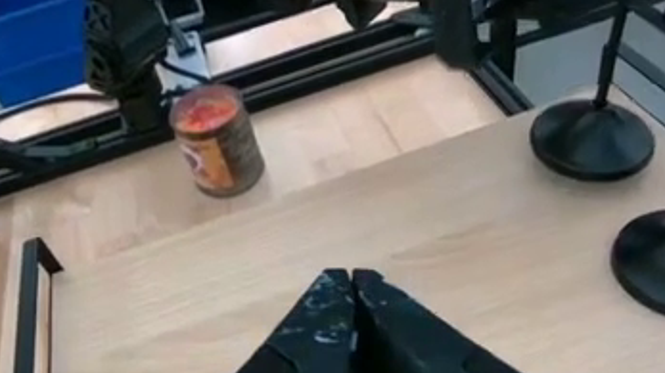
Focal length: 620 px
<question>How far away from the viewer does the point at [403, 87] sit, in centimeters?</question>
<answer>72.2 centimeters, roughly.</answer>
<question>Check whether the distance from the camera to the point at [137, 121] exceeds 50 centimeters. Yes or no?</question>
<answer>Yes</answer>
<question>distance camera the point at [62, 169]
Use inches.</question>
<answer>About 27.6 inches from the camera.</answer>
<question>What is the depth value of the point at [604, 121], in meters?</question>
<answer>Maybe 0.400 meters.</answer>
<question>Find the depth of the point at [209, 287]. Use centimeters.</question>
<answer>I'd say 37.2 centimeters.</answer>
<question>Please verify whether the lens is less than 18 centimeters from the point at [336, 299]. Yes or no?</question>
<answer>Yes</answer>
